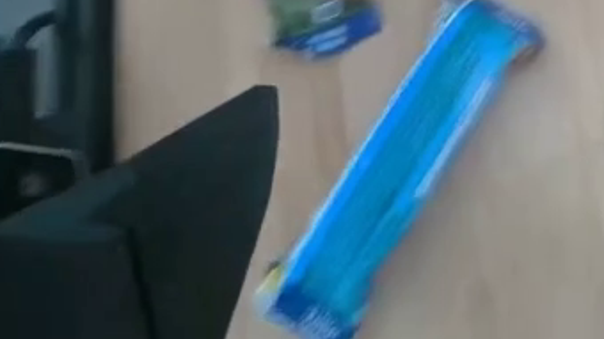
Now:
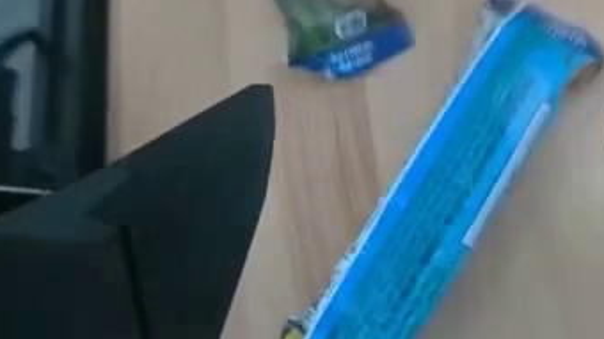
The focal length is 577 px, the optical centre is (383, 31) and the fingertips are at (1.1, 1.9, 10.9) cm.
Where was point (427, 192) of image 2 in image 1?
[386, 155]
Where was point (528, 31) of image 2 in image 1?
[478, 17]
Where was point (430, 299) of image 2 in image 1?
[389, 239]
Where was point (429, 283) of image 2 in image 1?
[387, 227]
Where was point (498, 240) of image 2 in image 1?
[447, 191]
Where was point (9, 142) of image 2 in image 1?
[32, 110]
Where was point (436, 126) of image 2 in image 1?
[396, 100]
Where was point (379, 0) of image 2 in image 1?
out of view
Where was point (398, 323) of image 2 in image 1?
[360, 261]
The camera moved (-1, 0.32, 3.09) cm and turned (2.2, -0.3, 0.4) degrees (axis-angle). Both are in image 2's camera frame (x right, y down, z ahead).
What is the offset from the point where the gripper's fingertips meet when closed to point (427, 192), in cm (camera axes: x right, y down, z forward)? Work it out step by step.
In image 1: (386, 155)
Lens distortion: small
Without the rotation = (386, 155) rotated by (-2.2, 0.3, -0.4) degrees = (390, 178)
Shift in x = 390 − 427 = -37 px
Pixels from centre = 390 − 383 = 7 px
Depth = (focal length × move right − pixels from centre × move ahead) ÷ shift = (577 × (-1) − 7 × 3.09) ÷ (-37) = (-577 − 21.63) ÷ (-37) = -598.63 ÷ (-37) = 16.2 cm
Right of the camera = (x − centre x) × depth ÷ focal length = (427 − 383) × 16.2 ÷ 577 = 1.2 cm
Down from the camera = (y − centre y) × depth ÷ focal length = (192 − 31) × 16.2 ÷ 577 = 4.5 cm
Offset = (right, down, depth) − fingertips = (1.2, 4.5, 16.2) − (1.1, 1.9, 10.9) = (0.1, 2.6, 5.3) cm
Between the fingers? no
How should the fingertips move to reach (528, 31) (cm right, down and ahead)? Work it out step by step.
In image 1: (478, 17)
Lens distortion: small
Without the rotation = (478, 17) rotated by (-2.2, 0.3, -0.4) degrees = (481, 38)
Shift in x = 481 − 528 = -47 px
Pixels from centre = 481 − 383 = 98 px
Depth = (focal length × move right − pixels from centre × move ahead) ÷ shift = (577 × (-1) − 98 × 3.09) ÷ (-47) = (-577 − 302.82) ÷ (-47) = -879.82 ÷ (-47) = 18.7 cm
Right of the camera = (x − centre x) × depth ÷ focal length = (528 − 383) × 18.7 ÷ 577 = 4.7 cm
Down from the camera = (y − centre y) × depth ÷ focal length = (31 − 31) × 18.7 ÷ 577 = 0.0 cm
Offset = (right, down, depth) − fingertips = (4.7, 0.0, 18.7) − (1.1, 1.9, 10.9) = (3.6, -1.9, 7.8) cm
Between the fingers? no
